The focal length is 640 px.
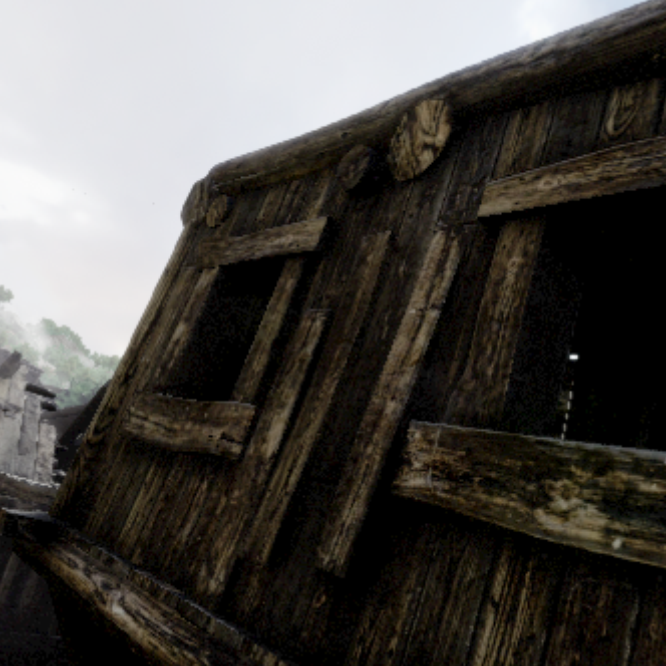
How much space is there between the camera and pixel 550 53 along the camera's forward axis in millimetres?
2917

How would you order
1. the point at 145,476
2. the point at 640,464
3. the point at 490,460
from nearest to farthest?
the point at 640,464 < the point at 490,460 < the point at 145,476

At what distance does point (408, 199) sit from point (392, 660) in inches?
83.4

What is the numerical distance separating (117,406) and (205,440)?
1.32 m

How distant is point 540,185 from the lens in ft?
8.35

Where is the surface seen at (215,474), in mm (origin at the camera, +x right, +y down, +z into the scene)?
(-608, 739, 3308)

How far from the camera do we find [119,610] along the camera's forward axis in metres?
3.15

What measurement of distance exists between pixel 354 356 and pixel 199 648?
143 centimetres

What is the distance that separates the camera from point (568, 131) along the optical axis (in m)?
2.75

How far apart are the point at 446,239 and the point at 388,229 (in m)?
0.44

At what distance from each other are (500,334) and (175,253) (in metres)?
3.06

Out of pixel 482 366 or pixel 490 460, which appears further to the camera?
pixel 482 366

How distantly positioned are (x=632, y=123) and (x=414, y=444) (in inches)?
59.9

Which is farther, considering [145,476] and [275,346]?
[145,476]

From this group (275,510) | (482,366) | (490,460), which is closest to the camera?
(490,460)

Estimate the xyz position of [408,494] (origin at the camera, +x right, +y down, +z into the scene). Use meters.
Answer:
(0.27, 0.59, 2.31)

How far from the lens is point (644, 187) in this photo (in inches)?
87.2

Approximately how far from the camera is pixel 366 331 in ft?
9.94

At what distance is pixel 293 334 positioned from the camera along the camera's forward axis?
3.44m

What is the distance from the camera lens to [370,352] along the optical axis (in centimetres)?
294

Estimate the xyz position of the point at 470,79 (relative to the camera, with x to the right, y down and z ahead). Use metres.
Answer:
(0.69, -1.26, 3.24)

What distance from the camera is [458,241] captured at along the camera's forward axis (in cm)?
285

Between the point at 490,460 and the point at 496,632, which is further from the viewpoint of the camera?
the point at 490,460
